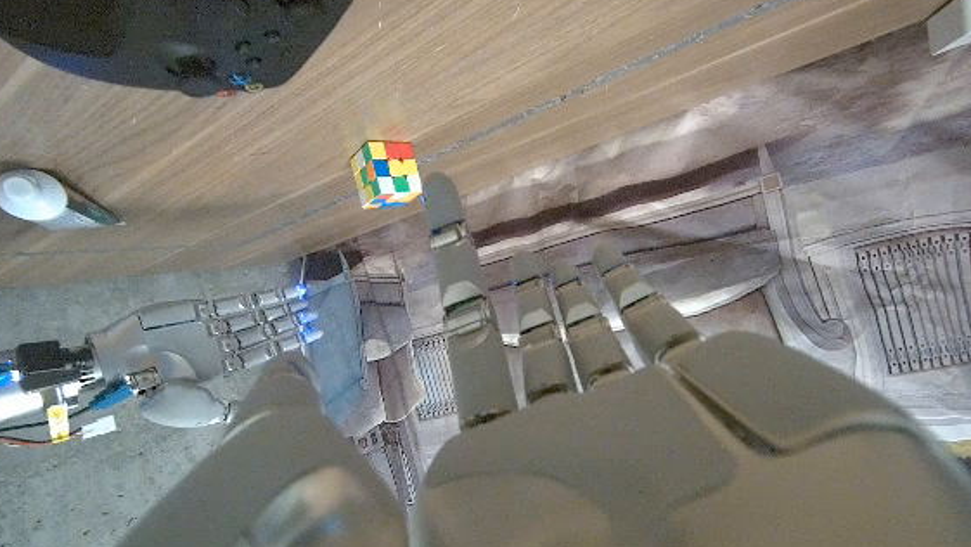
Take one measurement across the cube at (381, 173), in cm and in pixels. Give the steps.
Actual size: about 7.4 cm
Opposite edges: (355, 179), (417, 166)
Apparent size = sqrt((417 - 355)^2 + (179 - 166)^2) = 63 px
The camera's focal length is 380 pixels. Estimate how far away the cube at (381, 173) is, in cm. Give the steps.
Depth = focal length * actual size / apparent size = 380 * 7.4 / 63 = 44.6 cm
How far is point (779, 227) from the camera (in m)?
0.619
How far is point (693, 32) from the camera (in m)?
0.379
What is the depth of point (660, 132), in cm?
65.4
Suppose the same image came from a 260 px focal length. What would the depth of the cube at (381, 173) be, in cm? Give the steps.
Depth = focal length * actual size / apparent size = 260 * 7.4 / 63 = 30.5 cm
